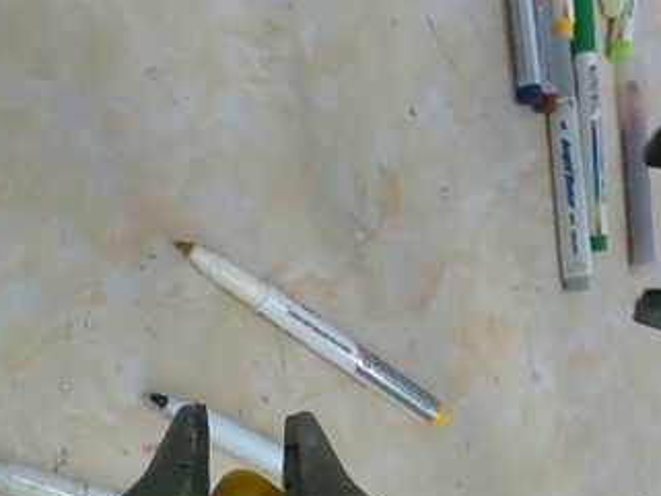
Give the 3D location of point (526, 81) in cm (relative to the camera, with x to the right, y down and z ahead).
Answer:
(8.8, -7.5, 38.4)

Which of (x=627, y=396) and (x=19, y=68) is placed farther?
(x=627, y=396)

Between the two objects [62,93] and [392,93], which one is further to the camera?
[392,93]

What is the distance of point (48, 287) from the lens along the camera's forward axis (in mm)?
209

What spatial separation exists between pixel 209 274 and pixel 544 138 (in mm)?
219

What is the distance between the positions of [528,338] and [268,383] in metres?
0.157

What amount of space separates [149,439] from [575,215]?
0.252 meters

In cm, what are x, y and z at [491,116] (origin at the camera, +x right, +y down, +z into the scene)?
(7.0, -5.8, 37.3)

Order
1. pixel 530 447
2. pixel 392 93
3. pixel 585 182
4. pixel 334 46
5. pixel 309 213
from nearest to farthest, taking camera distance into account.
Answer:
pixel 309 213 < pixel 334 46 < pixel 392 93 < pixel 530 447 < pixel 585 182

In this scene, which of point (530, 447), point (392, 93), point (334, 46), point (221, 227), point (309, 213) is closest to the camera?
point (221, 227)

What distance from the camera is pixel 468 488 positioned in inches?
12.87

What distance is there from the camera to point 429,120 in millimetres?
339

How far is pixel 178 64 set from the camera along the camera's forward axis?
251mm

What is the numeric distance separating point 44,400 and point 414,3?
0.224m

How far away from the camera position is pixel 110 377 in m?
0.218

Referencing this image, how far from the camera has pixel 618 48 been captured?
1.505 feet

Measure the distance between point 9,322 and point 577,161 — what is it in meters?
0.290

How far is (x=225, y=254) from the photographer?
25.4cm

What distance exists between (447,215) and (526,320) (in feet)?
0.226

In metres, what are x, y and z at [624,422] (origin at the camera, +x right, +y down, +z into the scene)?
(0.153, 0.092, 0.429)

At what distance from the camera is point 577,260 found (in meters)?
0.395

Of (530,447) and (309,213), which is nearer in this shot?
(309,213)

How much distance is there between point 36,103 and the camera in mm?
214
